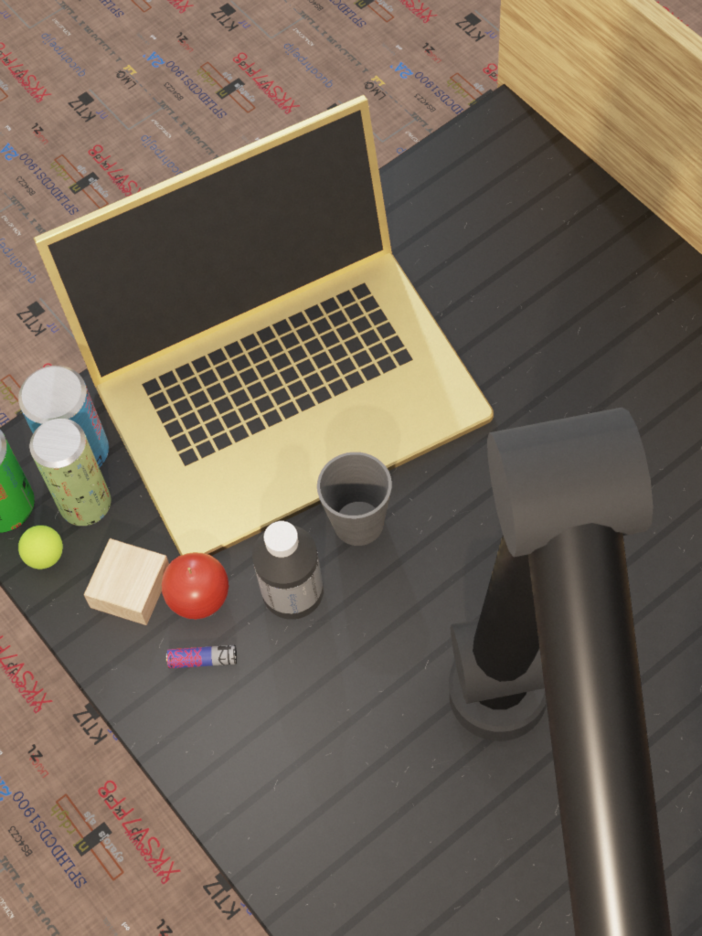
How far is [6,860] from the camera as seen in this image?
2.309m

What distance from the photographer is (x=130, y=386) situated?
1643mm

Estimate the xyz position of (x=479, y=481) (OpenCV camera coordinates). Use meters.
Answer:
(0.130, 0.013, 1.581)

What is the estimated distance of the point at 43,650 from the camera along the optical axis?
2.461 metres

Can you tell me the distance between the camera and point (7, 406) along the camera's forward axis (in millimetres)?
2674

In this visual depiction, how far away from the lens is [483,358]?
1648 millimetres

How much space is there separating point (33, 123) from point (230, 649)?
1754 mm

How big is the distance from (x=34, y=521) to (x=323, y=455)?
0.300 meters

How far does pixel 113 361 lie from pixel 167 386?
6.1 centimetres

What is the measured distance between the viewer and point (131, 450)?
5.271 ft

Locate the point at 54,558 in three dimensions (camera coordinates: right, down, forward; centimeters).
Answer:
(-29.1, 8.9, 154.0)

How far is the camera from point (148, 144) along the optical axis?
2923mm

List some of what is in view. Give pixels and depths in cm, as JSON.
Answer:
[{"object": "block", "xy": [127, 581], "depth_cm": 151.4}, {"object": "laptop", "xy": [258, 330], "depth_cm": 166.6}]

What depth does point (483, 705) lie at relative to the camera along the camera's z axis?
1.435 meters

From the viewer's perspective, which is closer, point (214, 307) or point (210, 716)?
point (210, 716)

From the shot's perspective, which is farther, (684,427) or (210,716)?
(684,427)

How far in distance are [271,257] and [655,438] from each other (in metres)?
0.436
